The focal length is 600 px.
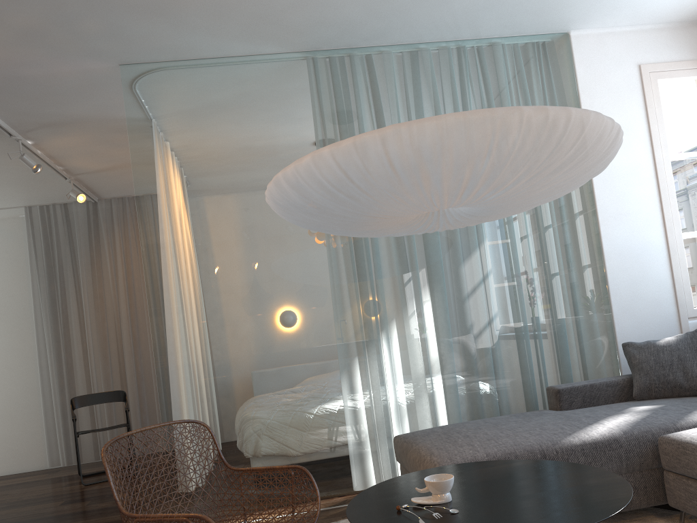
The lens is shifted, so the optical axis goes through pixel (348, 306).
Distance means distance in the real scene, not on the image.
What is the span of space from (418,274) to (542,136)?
1.84 metres

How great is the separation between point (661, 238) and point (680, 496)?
79.7 inches

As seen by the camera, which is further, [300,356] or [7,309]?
[7,309]

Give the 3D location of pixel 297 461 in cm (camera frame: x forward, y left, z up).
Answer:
(358, 30, -92)

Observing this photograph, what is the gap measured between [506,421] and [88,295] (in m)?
4.83

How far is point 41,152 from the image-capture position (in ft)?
15.9

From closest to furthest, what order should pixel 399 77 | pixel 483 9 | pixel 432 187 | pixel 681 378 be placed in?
1. pixel 432 187
2. pixel 681 378
3. pixel 483 9
4. pixel 399 77

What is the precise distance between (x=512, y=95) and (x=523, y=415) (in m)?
2.04

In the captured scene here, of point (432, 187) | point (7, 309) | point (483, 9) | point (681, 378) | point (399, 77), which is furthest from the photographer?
point (7, 309)

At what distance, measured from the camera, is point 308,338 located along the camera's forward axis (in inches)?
143

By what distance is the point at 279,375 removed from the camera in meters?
3.60

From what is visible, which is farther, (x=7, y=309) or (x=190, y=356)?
(x=7, y=309)

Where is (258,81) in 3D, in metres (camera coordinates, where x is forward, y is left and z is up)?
(3.69, 0.55, 1.38)

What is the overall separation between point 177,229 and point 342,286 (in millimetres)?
1039

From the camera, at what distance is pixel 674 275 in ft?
12.9

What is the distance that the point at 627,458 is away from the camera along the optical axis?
2609 millimetres

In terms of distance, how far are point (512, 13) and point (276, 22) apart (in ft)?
4.68

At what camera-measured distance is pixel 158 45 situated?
11.3ft

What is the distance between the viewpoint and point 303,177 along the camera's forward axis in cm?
213

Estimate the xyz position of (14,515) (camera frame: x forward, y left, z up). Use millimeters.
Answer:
(4506, 2499, -1559)

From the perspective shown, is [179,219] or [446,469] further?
[179,219]

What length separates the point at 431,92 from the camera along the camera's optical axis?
3.82 metres

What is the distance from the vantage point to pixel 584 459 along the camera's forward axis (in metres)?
2.59
